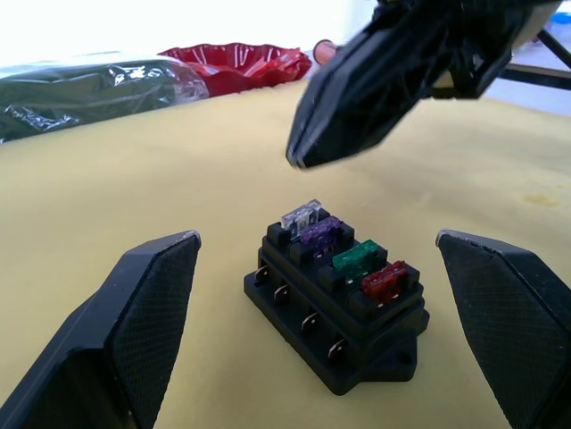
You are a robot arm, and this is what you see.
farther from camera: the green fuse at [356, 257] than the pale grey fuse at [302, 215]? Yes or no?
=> No.
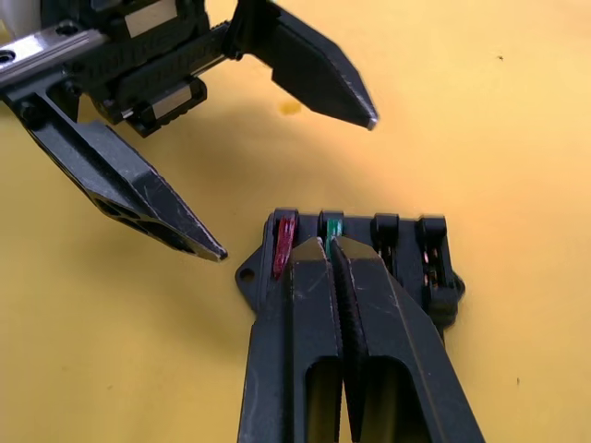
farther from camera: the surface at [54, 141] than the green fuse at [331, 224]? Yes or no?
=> No.
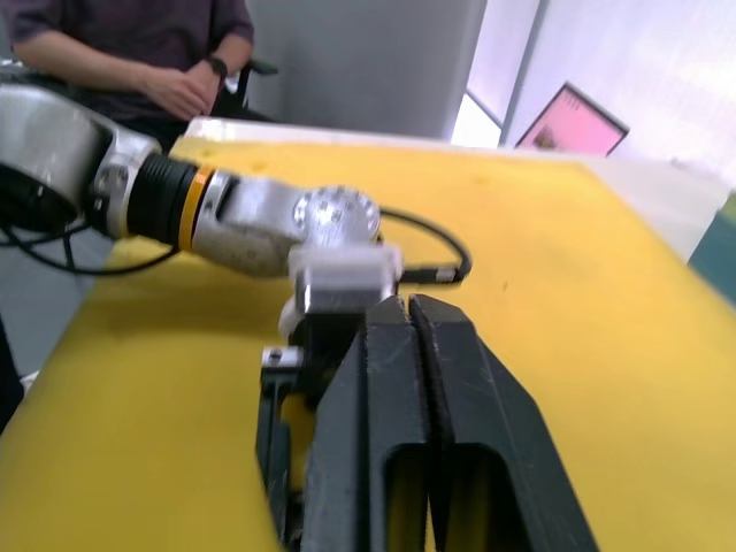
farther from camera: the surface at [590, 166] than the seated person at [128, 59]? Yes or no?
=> No.
